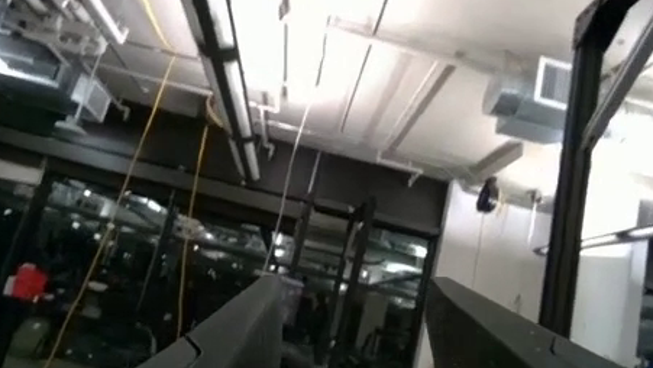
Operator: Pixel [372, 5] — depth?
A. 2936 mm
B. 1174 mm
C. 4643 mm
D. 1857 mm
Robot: A
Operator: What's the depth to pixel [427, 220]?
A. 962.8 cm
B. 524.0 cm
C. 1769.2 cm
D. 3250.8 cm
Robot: B
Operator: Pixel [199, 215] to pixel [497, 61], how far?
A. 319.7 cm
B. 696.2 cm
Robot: A
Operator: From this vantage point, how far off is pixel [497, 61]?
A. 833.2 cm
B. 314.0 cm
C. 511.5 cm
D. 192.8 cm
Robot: B
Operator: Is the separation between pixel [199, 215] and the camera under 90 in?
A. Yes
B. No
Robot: B
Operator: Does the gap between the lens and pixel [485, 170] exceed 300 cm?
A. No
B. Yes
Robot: B
